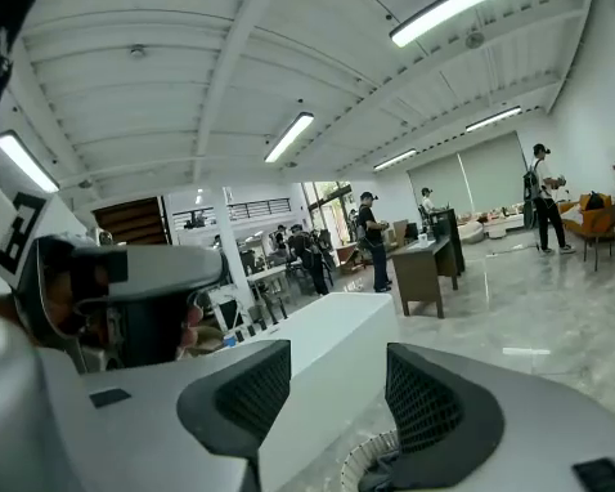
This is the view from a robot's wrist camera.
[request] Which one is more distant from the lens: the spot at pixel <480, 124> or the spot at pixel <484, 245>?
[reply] My answer is the spot at pixel <484, 245>.
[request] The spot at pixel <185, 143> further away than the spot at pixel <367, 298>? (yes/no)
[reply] Yes.
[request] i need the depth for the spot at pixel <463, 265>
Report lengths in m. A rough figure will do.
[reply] The camera is 2.5 metres from the spot at pixel <463, 265>.
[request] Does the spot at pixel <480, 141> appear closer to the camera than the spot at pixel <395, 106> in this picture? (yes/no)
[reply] No.
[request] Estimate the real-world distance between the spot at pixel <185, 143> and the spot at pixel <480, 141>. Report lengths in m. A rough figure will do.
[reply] Looks like 6.1 metres.
